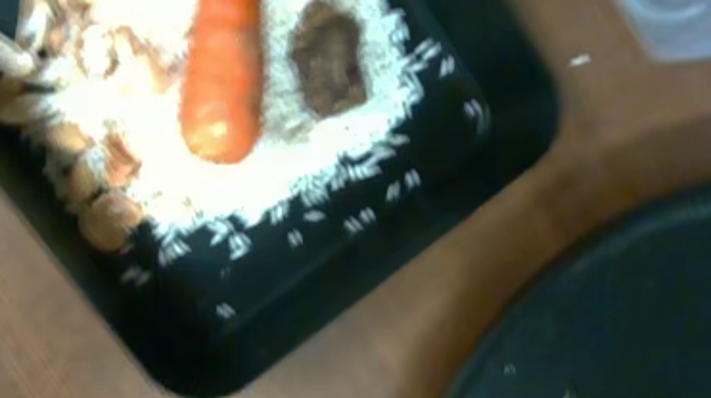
the spot at (679,381) camera range	0.320 meters
closer to viewer the spot at (642,305) vs the spot at (104,0)	The spot at (104,0)
sensor-to-spot at (662,295) distance	0.314 meters
line length the spot at (694,324) to the spot at (104,0)	0.304 meters
camera range to the spot at (457,198)	0.268 meters
the spot at (687,8) z-depth	0.269 meters
